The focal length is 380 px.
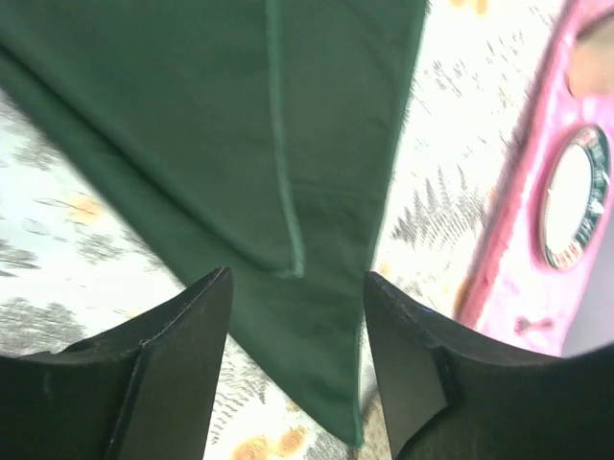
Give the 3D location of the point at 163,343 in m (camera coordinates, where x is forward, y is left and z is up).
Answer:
(0.079, 0.029, -0.023)

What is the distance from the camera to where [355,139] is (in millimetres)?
286

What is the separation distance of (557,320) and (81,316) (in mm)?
686

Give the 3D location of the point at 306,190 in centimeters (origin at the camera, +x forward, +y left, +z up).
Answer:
(26.9, -0.5, 3.1)

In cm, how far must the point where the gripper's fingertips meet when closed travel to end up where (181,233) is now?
10.0

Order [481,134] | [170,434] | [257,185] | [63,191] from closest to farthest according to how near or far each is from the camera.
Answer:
[170,434]
[63,191]
[257,185]
[481,134]

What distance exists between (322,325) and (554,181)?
1.147 feet

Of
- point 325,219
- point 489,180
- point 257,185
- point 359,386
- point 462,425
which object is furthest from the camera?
point 489,180

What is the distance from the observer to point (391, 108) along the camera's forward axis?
30.2 centimetres

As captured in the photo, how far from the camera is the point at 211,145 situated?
222mm

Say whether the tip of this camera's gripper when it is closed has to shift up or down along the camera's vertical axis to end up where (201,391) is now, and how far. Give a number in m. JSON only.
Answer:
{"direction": "down", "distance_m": 0.027}

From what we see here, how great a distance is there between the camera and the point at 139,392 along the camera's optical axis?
6.7 cm

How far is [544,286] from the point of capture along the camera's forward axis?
21.35 inches

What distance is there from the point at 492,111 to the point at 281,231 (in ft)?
0.91

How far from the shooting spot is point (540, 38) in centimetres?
41.4

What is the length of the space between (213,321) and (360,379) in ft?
0.88

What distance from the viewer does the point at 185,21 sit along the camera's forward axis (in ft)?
0.66

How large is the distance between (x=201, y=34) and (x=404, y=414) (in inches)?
8.22

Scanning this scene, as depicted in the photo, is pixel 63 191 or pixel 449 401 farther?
pixel 63 191

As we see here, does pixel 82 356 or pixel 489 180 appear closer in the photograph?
pixel 82 356

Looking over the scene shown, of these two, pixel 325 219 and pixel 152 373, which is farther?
pixel 325 219

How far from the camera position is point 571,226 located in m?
0.55

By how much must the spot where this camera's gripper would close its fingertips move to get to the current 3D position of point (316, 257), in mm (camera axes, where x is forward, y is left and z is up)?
(138, -14, 0)

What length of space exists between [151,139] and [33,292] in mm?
98

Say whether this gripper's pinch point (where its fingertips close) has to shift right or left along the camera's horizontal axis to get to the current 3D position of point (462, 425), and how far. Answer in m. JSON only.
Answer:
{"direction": "right", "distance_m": 0.028}

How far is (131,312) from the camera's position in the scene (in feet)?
0.71

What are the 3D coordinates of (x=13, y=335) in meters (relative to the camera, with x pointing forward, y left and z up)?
(0.186, 0.143, -0.051)
